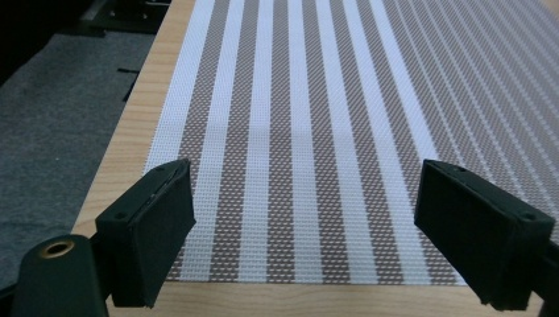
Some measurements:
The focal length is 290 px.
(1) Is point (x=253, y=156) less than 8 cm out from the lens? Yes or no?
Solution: no
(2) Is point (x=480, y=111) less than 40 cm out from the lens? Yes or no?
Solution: yes
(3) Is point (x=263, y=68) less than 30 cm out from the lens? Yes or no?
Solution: yes
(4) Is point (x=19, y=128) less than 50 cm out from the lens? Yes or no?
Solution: no
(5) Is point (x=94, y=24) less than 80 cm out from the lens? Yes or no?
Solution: no
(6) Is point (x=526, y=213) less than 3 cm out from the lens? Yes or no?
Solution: no
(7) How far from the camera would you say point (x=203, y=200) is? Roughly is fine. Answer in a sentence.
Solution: Point (x=203, y=200) sits about 13 cm away.
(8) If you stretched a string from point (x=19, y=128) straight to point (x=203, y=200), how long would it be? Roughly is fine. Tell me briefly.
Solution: Straight line: 112 cm.
